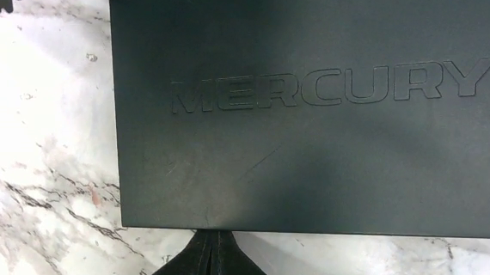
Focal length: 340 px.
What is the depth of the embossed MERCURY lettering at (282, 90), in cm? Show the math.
Real size ≈ 10.2 cm
Endpoints: (172, 99), (484, 76)
Apparent size = √((484 - 172)² + (99 - 76)²) = 313 px
Depth = focal length · real size / apparent size = 340 · 10.2 / 313 = 11.1 cm
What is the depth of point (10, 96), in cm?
17.5
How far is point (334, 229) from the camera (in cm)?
11.6
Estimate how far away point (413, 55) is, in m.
0.103
